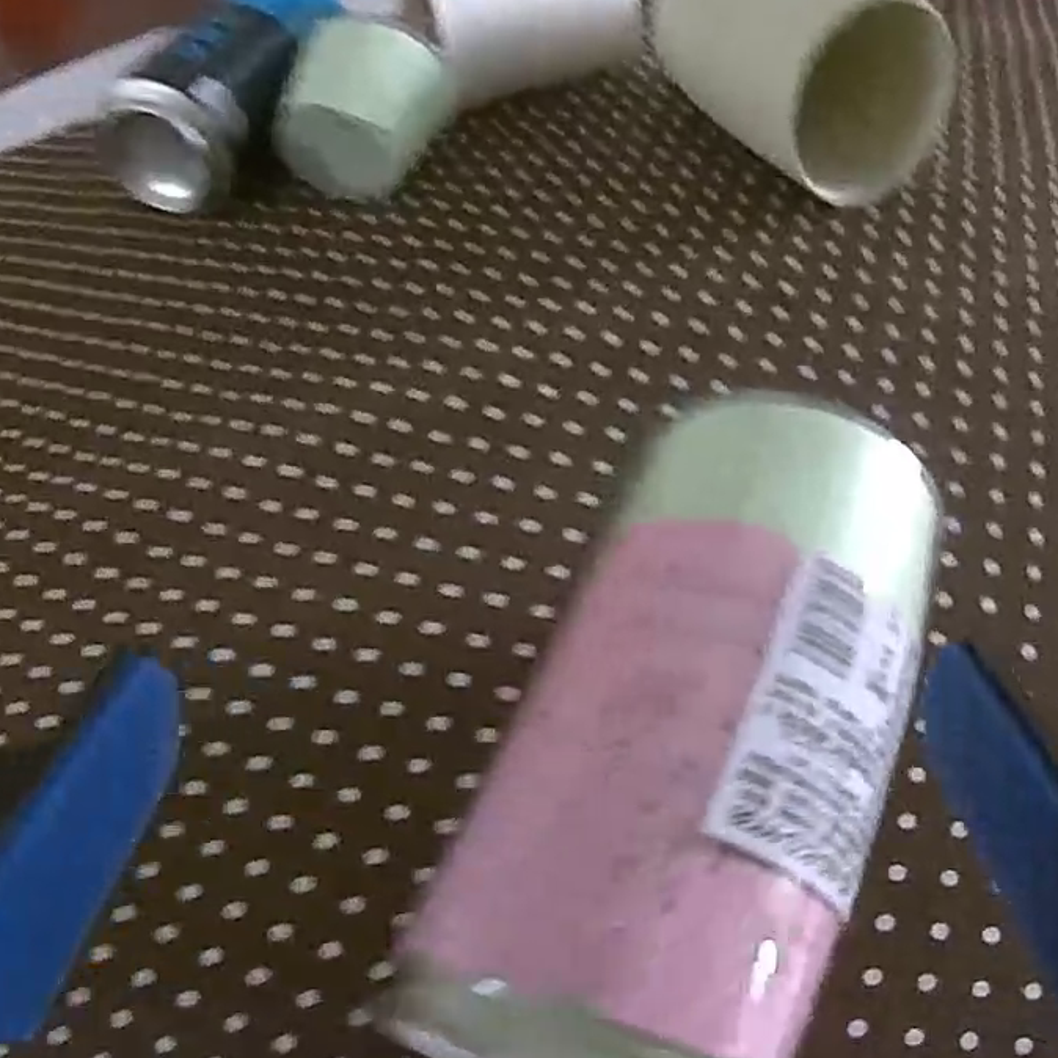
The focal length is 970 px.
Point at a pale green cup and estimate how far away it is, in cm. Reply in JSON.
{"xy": [358, 107], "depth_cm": 33.3}
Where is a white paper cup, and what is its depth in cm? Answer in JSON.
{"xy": [531, 13], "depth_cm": 37.2}
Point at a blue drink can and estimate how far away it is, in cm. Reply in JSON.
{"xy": [225, 99], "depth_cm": 34.4}
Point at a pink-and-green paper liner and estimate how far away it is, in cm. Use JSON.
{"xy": [688, 751], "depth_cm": 13.7}
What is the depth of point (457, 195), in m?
0.365
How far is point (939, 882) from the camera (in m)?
0.176
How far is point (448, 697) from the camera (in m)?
0.221
